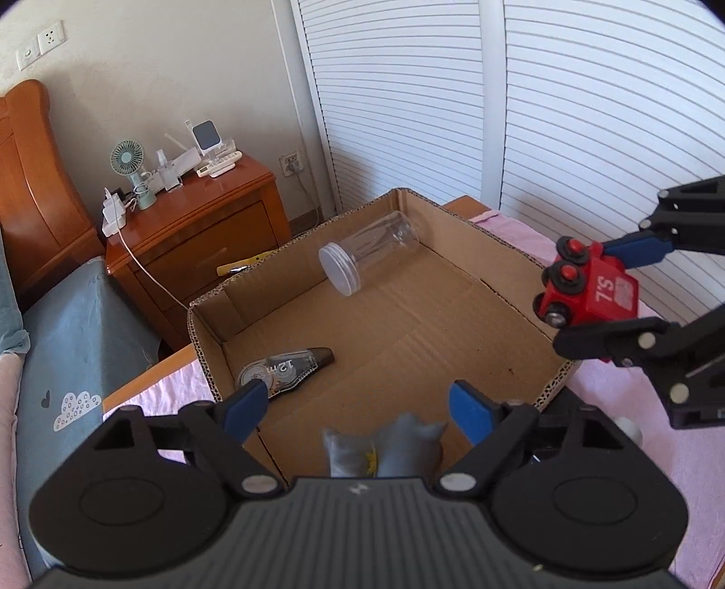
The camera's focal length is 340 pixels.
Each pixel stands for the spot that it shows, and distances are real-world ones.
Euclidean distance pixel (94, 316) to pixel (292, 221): 933 mm
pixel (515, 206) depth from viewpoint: 597 mm
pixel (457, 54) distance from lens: 504 mm
